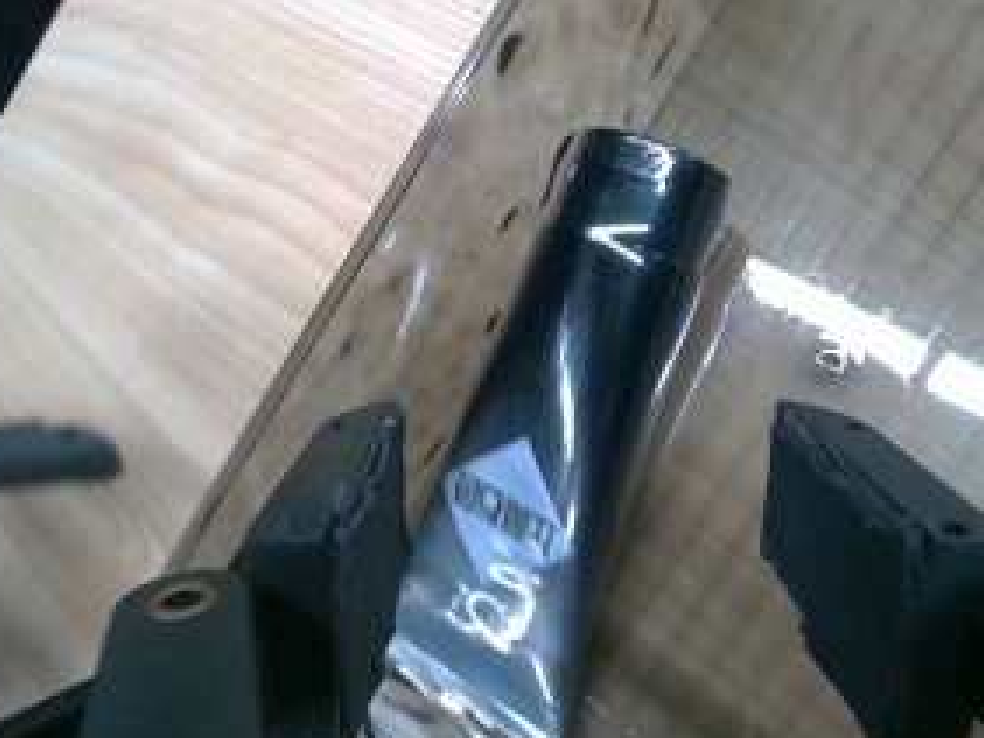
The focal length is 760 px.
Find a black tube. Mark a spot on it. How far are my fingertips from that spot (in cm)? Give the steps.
Where the fingertips would meet: pixel (580, 474), depth: about 11.2 cm
Black tube: pixel (520, 529), depth: about 17.7 cm
Forward = object depth - fingertip depth = 17.7 - 11.2 = 6.5 cm
Right of the fingertips: about -0.9 cm
Down from the fingertips: about 1.8 cm
Total distance = sqrt(forward^2 + right^2 + down^2) = sqrt(6.5^2 + (-0.9)^2 + 1.8^2) = 6.8 cm
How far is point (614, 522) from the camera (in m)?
0.174
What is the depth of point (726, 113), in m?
0.194
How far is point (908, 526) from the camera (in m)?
0.071
